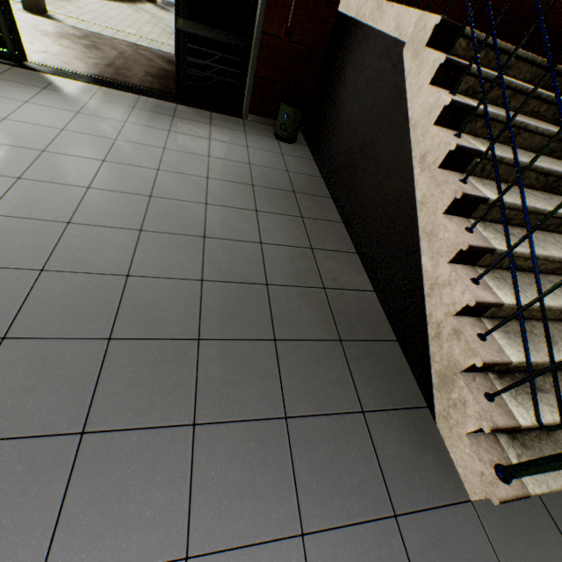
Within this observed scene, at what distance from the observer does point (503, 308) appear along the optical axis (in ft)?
5.82

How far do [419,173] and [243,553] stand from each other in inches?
97.1

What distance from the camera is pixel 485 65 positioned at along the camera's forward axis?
2.29m

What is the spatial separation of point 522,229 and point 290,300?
1791 millimetres

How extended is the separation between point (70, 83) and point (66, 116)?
1.05 meters

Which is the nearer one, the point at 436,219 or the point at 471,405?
the point at 471,405

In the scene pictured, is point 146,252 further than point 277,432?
Yes

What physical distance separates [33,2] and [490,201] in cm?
1138

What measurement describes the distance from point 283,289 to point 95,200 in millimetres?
1765

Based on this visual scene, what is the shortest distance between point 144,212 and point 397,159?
228 centimetres

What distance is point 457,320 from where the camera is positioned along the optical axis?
173 cm

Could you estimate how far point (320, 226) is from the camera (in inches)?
119

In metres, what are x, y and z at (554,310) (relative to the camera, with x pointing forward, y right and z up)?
(1.83, 1.78, -0.19)

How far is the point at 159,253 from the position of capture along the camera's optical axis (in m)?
2.18

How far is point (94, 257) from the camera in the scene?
2.00 metres

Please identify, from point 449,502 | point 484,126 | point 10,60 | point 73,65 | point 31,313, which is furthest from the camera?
point 73,65

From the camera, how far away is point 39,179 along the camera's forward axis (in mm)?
2383

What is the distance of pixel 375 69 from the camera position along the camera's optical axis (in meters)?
2.94

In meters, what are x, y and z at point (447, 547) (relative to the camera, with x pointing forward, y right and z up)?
(1.39, 0.82, -1.32)

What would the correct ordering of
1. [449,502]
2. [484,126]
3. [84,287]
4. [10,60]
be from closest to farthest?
[449,502]
[84,287]
[484,126]
[10,60]

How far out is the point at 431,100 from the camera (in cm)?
203

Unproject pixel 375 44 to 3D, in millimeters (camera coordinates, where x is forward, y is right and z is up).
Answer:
(2967, 997, 2499)

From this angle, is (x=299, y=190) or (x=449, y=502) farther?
(x=299, y=190)
